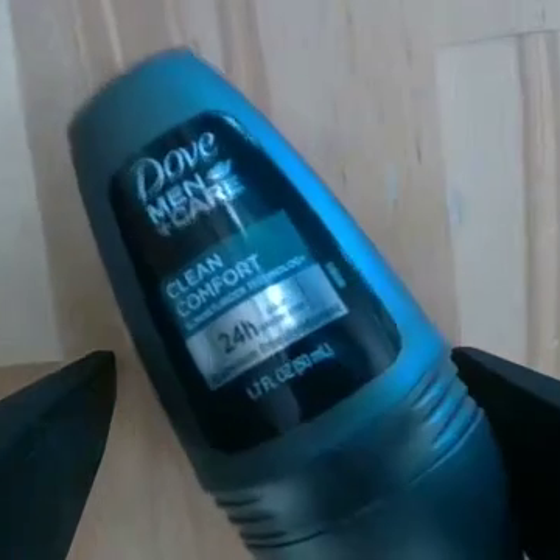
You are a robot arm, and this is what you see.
(1) As the gripper's camera sees it, which way, up or down, to aim at the grey-blue deodorant roll-on seen at (273, 304)?
Solution: Up
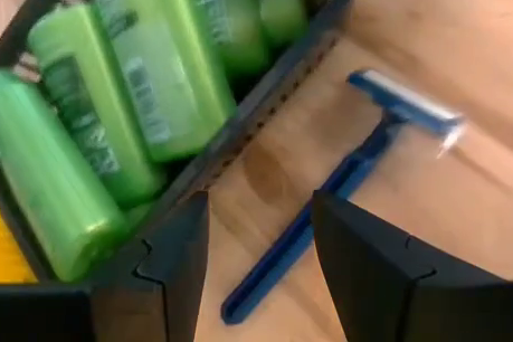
(2) As the gripper's camera sees it, which way, up or down, to aim at the black slotted basket seen at (315, 35)?
Solution: Up
